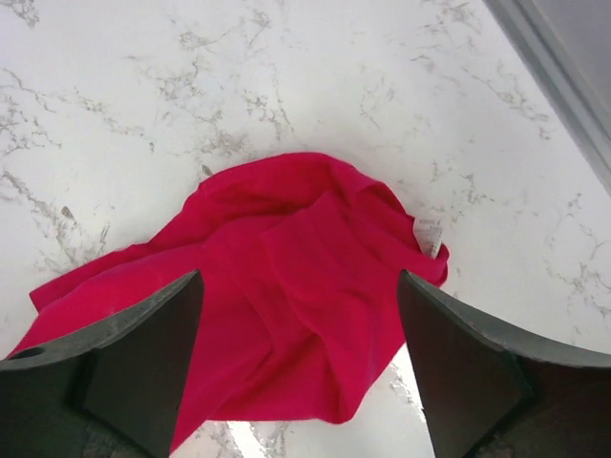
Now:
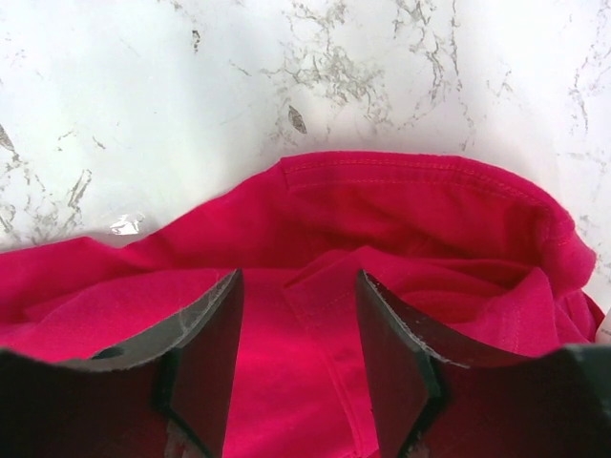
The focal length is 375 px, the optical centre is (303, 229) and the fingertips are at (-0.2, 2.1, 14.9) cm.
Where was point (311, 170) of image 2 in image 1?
[214, 182]
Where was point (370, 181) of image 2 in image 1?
[244, 179]
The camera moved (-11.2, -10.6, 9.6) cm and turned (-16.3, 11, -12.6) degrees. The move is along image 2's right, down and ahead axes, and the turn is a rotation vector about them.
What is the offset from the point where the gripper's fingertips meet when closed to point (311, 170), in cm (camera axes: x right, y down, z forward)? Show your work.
Same point in image 1: (214, 182)
Lens distortion: small
Without the rotation = (214, 182) rotated by (16.3, -11, 12.6) degrees = (149, 28)
Shift in x = 149 - 311 = -162 px
Pixels from centre = 149 - 303 = -154 px
Depth = (focal length * move right - pixels from centre * move ahead) / shift = (375 * (-11.2) - (-154) * 9.6) / (-162) = (-4200 - (-1478.4)) / (-162) = -2721.6 / (-162) = 16.8 cm
Right of the camera = (x - centre x) * depth / focal length = (311 - 303) * 16.8 / 375 = 0.4 cm
Down from the camera = (y - centre y) * depth / focal length = (170 - 229) * 16.8 / 375 = -2.6 cm
Offset = (right, down, depth) - fingertips = (0.4, -2.6, 16.8) - (-0.2, 2.1, 14.9) = (0.6, -4.7, 1.9) cm
Between the fingers? no
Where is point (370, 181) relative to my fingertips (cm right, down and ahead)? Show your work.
Same point in image 1: (244, 179)
Lens distortion: small
Without the rotation = (244, 179) rotated by (16.3, -11, 12.6) degrees = (185, 35)
Shift in x = 185 - 370 = -185 px
Pixels from centre = 185 - 303 = -118 px
Depth = (focal length * move right - pixels from centre * move ahead) / shift = (375 * (-11.2) - (-118) * 9.6) / (-185) = (-4200 - (-1132.8)) / (-185) = -3067.2 / (-185) = 16.6 cm
Right of the camera = (x - centre x) * depth / focal length = (370 - 303) * 16.6 / 375 = 3.0 cm
Down from the camera = (y - centre y) * depth / focal length = (181 - 229) * 16.6 / 375 = -2.1 cm
Offset = (right, down, depth) - fingertips = (3.0, -2.1, 16.6) - (-0.2, 2.1, 14.9) = (3.2, -4.2, 1.7) cm
Between the fingers? no
